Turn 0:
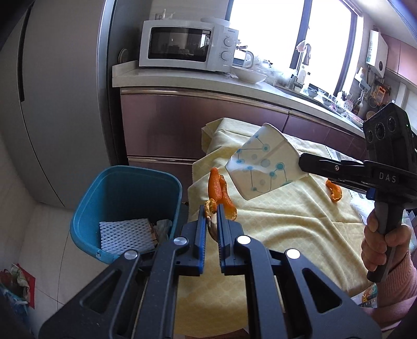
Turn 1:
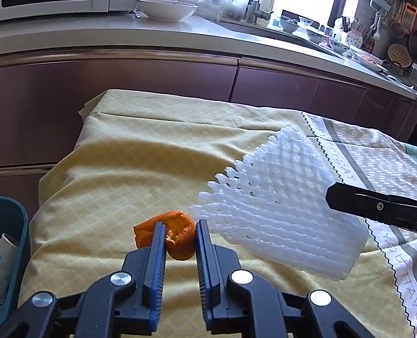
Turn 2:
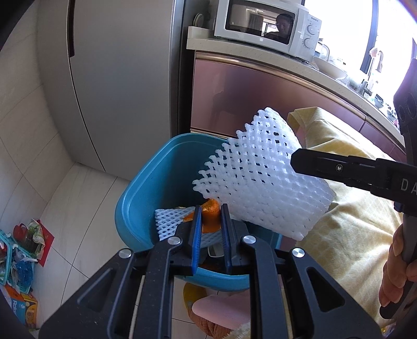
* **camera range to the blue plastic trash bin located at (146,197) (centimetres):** 21.2
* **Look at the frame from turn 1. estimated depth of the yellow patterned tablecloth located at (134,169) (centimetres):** 27.1
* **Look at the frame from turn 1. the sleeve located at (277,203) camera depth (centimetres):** 17.1
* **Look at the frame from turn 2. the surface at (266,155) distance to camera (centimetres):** 13.1
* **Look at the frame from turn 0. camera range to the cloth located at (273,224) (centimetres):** 20.5
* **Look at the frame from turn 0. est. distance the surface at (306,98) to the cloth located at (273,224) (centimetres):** 129.8
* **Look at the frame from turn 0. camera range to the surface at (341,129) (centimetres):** 72.8
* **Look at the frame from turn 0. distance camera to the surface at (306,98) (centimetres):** 106.4
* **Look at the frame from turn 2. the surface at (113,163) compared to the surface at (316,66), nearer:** surface at (316,66)
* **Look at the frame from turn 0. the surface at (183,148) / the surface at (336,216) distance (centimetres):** 61.6
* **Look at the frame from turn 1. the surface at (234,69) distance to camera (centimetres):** 66.0
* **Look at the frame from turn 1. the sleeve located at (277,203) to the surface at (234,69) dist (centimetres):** 56.8
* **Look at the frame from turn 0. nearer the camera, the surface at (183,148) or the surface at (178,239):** surface at (178,239)
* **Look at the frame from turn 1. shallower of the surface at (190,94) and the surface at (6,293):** surface at (6,293)
